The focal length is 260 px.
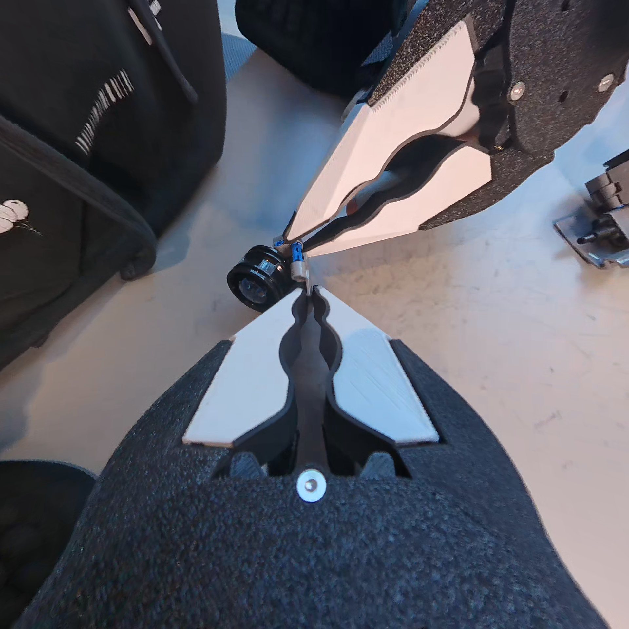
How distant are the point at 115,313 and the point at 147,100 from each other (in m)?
0.129

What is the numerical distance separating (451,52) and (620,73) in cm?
7.9

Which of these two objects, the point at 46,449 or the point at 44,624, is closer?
the point at 44,624

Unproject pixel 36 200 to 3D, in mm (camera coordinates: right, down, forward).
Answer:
(-128, -52, 121)

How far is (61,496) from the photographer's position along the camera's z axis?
12.8cm

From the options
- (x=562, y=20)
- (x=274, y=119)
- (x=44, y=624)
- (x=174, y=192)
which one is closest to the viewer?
(x=44, y=624)

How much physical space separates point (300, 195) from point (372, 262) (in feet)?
0.251

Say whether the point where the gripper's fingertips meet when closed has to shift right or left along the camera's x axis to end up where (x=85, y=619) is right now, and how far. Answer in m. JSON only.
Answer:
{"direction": "left", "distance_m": 0.032}

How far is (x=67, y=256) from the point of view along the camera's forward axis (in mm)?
148

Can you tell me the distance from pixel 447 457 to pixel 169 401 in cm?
7.2

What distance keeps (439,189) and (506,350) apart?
10.2 cm

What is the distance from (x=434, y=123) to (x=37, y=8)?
0.519 ft

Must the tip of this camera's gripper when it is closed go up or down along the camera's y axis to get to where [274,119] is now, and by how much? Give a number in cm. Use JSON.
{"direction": "up", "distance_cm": 15.1}

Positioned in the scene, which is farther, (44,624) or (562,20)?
(562,20)

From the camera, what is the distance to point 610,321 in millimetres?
161

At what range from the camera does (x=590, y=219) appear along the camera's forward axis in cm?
18.3

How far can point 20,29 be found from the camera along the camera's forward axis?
9.7cm

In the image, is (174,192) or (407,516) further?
(174,192)

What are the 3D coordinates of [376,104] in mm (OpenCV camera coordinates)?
(24, -81, 102)

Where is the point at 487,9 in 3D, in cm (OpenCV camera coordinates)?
(6.1, -10.7, 9.3)

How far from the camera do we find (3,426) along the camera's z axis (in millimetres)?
151

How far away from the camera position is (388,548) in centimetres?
4.3

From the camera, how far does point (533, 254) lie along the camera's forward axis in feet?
0.579

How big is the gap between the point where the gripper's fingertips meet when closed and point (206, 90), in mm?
161

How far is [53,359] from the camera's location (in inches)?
6.43

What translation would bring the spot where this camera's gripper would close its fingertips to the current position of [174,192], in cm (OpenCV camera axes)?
(-9.9, -7.2, 3.4)

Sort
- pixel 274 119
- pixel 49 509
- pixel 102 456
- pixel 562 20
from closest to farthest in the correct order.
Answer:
1. pixel 562 20
2. pixel 49 509
3. pixel 102 456
4. pixel 274 119
